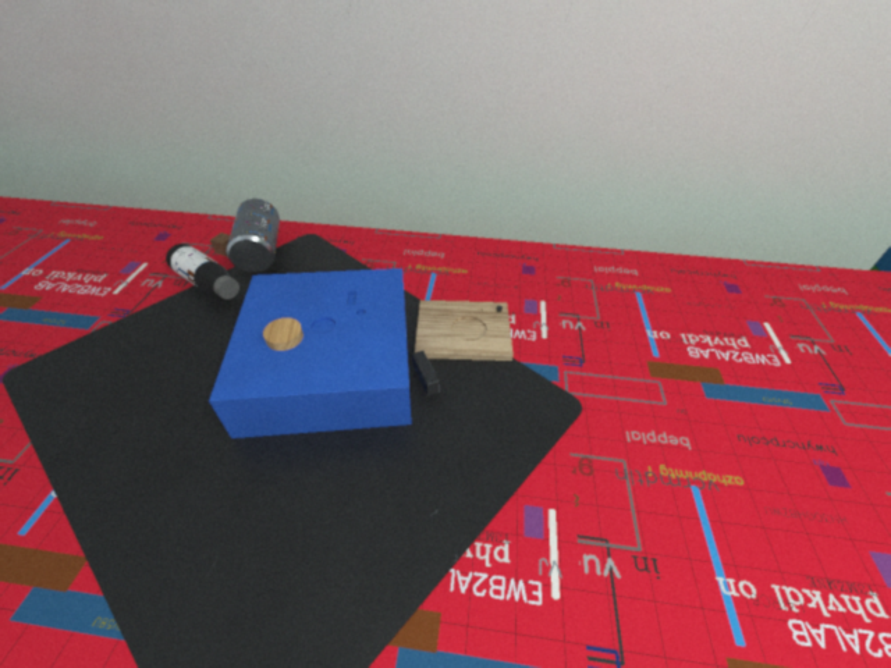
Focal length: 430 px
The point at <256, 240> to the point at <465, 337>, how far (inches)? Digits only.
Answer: 13.3
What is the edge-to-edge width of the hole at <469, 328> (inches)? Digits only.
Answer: 1.9
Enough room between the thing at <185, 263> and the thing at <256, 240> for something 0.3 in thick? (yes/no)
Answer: yes
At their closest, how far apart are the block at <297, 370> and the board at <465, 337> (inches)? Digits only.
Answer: 0.4
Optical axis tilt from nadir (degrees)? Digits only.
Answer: 45
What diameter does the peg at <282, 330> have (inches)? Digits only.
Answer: 1.6
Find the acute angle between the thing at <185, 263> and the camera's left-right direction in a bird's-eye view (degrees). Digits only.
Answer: 37
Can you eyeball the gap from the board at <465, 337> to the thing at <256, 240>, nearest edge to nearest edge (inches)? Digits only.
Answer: 9.3
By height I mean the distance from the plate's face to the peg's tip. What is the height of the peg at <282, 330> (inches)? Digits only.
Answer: 0.5
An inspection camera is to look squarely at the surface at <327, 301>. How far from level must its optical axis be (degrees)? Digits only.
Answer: 90
